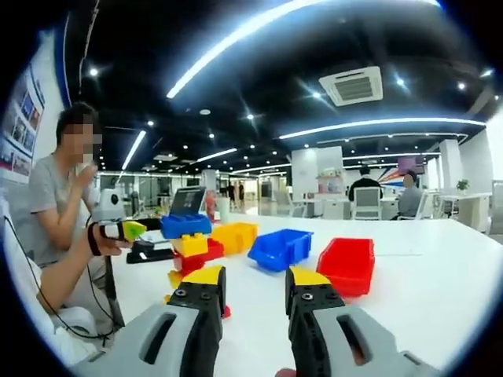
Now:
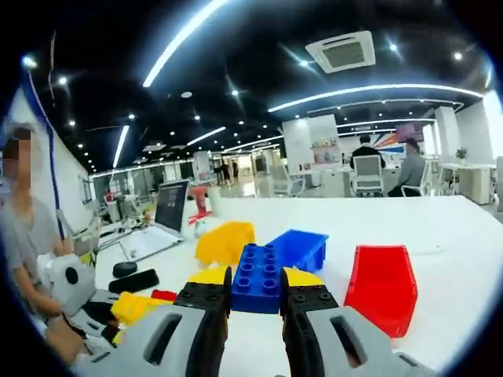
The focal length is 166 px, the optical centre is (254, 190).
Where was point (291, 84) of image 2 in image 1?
[303, 114]
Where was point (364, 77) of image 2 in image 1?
[372, 111]
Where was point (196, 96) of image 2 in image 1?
[213, 115]
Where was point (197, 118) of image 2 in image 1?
[211, 136]
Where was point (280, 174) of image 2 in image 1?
[284, 200]
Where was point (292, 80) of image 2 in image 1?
[304, 111]
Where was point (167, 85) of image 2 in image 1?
[188, 99]
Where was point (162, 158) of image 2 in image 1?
[171, 169]
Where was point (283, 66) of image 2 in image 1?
[296, 97]
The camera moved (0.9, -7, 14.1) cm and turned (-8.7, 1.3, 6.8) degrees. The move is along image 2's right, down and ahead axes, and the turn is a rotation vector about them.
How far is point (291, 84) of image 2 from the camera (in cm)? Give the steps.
In image 1: (303, 114)
Lens distortion: too large to triangulate
Estimated depth ≈ 283.8 cm
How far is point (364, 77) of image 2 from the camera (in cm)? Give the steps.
In image 1: (372, 111)
Lens distortion: too large to triangulate
Estimated depth ≈ 225.3 cm
